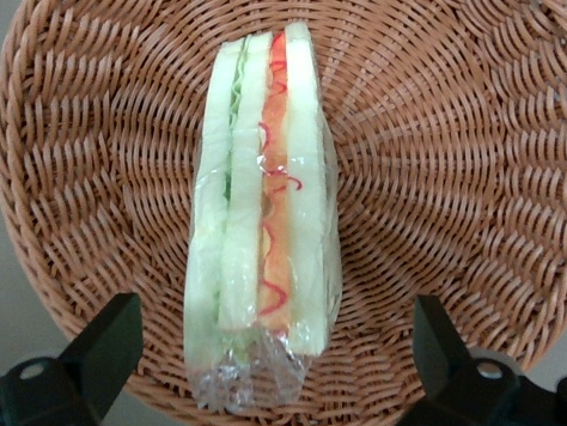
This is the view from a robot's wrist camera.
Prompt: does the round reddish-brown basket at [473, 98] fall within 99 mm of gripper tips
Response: nope

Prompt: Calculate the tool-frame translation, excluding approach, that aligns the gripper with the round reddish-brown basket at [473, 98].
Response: right: 94 mm and up: 67 mm

